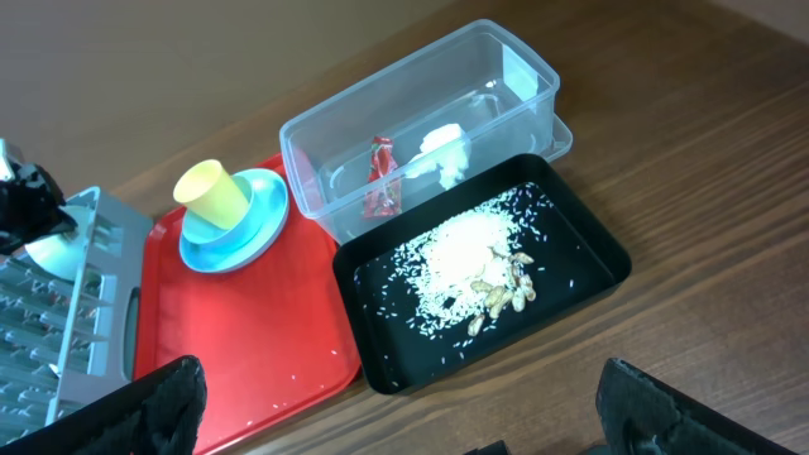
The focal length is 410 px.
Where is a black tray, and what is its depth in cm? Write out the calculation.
Position in the image: (583, 258)
Opposite edges: (353, 329), (589, 211)
Span in the image = sqrt((589 - 353)^2 + (329 - 211)^2) = 264 px
Physical span: about 26.9 cm
Distance from the camera = focal length * physical span / span in the image = 410 * 26.9 / 264 = 41.8 cm
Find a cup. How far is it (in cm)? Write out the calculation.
Position in the image: (209, 194)
Opposite edges: (187, 171), (238, 222)
Span in the image = sqrt((238 - 187)^2 + (222 - 171)^2) = 72 px
Physical span: about 10.0 cm
Distance from the camera = focal length * physical span / span in the image = 410 * 10.0 / 72 = 56.9 cm
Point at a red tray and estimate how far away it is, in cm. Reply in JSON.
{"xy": [254, 317], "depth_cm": 51.1}
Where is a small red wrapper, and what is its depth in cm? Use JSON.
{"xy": [383, 200], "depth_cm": 45.9}
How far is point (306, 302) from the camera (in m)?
0.50
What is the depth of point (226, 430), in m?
0.44
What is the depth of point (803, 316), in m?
0.33
